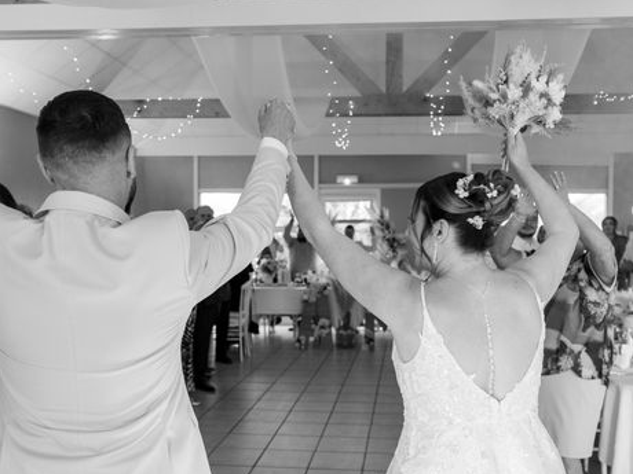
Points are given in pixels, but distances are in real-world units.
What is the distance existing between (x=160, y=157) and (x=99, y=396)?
454 inches

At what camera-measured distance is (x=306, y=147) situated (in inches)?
478

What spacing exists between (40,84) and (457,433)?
7.05m

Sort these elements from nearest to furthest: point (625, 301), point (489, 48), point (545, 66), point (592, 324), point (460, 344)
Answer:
point (460, 344) → point (545, 66) → point (592, 324) → point (625, 301) → point (489, 48)

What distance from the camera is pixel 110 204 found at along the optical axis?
4.27 feet

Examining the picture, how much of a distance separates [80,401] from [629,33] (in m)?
5.87

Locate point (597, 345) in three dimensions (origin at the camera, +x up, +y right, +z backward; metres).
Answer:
(-0.49, 1.28, -3.35)

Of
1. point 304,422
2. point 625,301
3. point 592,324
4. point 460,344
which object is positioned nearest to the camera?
point 460,344

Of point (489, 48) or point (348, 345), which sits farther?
point (348, 345)

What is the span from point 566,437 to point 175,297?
8.84 feet

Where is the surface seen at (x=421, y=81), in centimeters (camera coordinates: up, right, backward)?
(175, 119, -848)

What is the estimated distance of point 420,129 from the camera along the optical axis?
11.7 m

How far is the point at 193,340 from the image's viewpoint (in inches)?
260

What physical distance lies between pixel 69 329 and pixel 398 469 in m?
0.91

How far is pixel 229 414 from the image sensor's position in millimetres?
5764

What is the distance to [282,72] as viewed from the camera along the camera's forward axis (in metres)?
5.81

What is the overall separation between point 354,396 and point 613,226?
336cm

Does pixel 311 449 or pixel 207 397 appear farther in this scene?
pixel 207 397

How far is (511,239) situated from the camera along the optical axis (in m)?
2.64

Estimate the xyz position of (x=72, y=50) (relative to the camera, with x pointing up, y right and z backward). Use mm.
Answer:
(1766, -2305, -7216)

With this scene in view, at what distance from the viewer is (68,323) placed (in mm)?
1216

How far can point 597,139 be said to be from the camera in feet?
28.5

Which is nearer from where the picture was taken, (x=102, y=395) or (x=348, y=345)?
(x=102, y=395)
